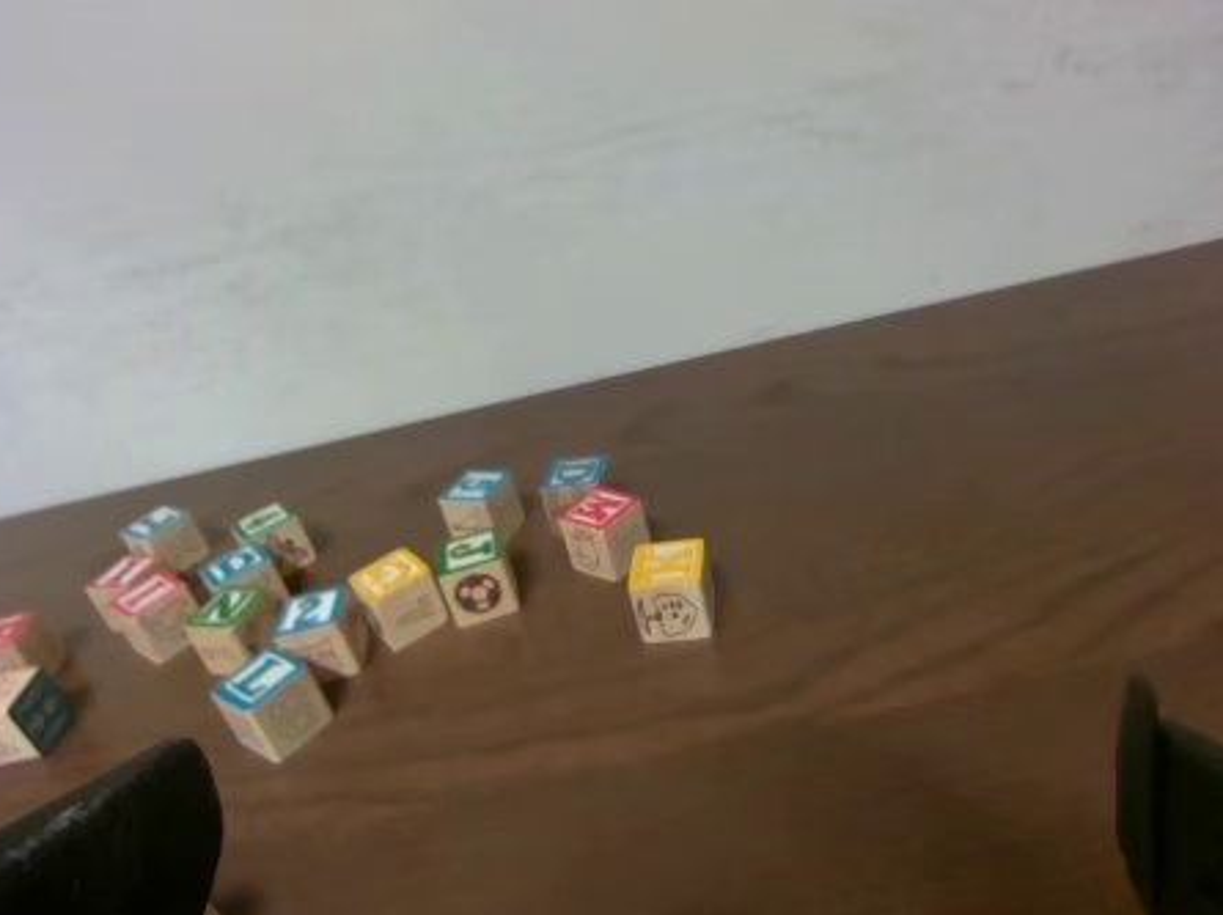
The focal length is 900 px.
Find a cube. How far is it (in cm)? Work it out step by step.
Position in the image: (394, 586)
Edge pixels: (380, 561), (421, 636)
Apparent size = sqrt((421 - 380)^2 + (636 - 561)^2) = 85 px
Physical size ≈ 3.9 cm
Distance = focal length * physical size / apparent size = 900 * 3.9 / 85 = 41.3 cm
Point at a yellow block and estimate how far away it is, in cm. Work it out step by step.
Position in the image: (669, 564)
Edge pixels: (634, 567), (705, 560)
Apparent size = sqrt((705 - 634)^2 + (567 - 560)^2) = 71 px
Physical size ≈ 3.0 cm
Distance = focal length * physical size / apparent size = 900 * 3.0 / 71 = 38.0 cm
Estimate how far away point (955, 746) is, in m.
0.30
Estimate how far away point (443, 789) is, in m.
0.33
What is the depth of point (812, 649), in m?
0.35
